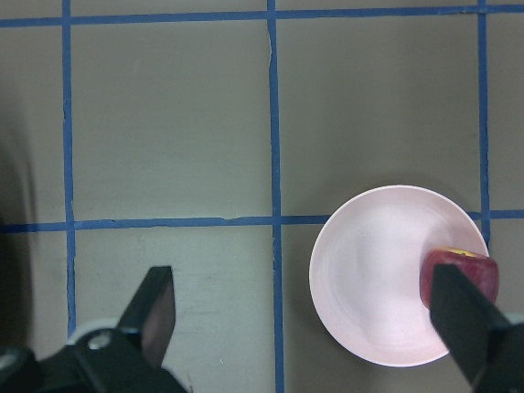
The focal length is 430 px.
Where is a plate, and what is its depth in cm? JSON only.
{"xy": [371, 245], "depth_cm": 48.3}
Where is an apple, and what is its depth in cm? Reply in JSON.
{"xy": [479, 268], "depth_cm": 41.2}
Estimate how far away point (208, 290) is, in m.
0.489
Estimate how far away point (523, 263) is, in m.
0.486
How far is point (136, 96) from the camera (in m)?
0.492
